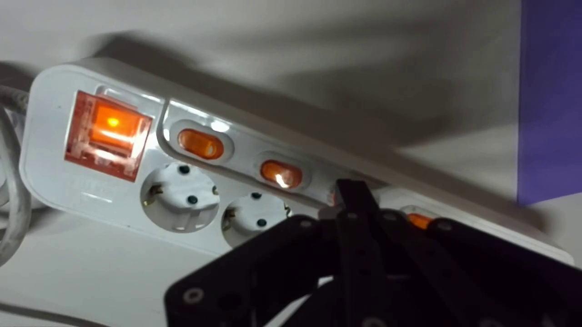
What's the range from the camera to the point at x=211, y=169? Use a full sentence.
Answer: The range from the camera to the point at x=211, y=169 is 6.5 inches.
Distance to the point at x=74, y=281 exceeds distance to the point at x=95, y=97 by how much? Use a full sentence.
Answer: Taking the point at x=95, y=97 as the reference, the point at x=74, y=281 is farther away by 3.2 inches.
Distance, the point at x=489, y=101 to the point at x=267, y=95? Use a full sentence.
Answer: The distance of the point at x=489, y=101 from the point at x=267, y=95 is about 5.2 inches.
